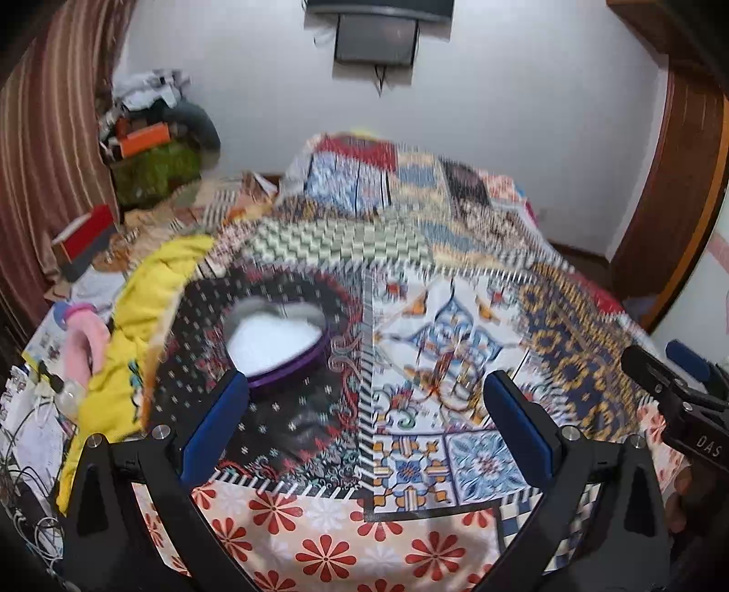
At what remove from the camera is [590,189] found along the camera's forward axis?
139.2 cm

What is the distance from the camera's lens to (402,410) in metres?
0.224

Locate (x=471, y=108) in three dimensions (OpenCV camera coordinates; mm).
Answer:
(583, -1019, 1210)

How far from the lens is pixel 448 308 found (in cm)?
31.4

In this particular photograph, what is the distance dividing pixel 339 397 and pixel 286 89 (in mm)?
1595

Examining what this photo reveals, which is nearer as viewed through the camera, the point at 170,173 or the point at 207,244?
the point at 207,244

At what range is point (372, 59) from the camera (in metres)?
1.024

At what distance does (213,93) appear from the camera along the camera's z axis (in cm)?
114.8

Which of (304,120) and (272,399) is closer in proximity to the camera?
(272,399)

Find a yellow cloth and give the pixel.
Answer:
(137, 328)

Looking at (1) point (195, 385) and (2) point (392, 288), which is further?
(2) point (392, 288)

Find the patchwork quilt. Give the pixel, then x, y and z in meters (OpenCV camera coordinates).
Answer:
(410,456), at (0.035, 0.125, 0.188)

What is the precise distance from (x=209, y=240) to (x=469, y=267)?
44.7cm

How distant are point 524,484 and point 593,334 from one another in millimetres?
210

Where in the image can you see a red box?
[87, 232]

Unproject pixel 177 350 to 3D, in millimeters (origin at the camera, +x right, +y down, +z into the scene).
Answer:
(-219, 67, 269)

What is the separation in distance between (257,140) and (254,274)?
1473mm

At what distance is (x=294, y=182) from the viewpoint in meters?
0.634

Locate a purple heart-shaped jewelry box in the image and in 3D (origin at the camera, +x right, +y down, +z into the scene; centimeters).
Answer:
(274, 346), at (-8.0, 4.7, 23.4)

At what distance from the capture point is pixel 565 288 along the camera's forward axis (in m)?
0.330

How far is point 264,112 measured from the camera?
127.0 centimetres
